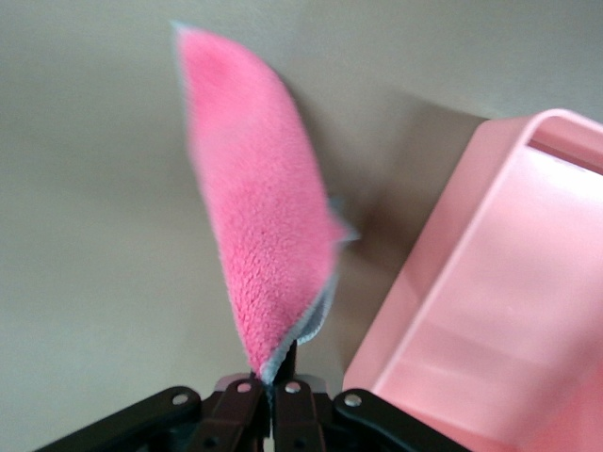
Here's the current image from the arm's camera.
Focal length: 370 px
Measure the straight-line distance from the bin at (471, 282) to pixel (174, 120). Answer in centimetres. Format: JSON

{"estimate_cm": 31.1}

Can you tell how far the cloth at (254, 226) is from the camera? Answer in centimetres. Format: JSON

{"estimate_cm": 16.8}

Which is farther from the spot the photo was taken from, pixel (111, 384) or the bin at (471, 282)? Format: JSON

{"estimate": "pixel (111, 384)"}

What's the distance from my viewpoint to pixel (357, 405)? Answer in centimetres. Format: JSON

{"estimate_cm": 10.6}

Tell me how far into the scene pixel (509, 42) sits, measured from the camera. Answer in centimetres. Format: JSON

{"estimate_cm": 27.8}

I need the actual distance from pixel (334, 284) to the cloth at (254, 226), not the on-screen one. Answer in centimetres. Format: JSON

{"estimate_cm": 20.8}

